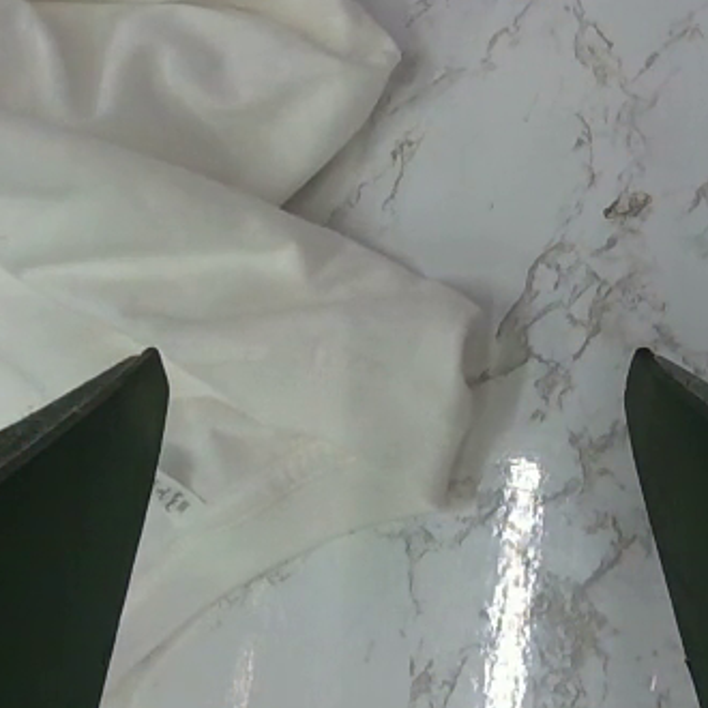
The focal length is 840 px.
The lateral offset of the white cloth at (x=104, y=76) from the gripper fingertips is 9.1 centimeters to the left.
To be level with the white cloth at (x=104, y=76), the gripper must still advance 13.4 centimeters.
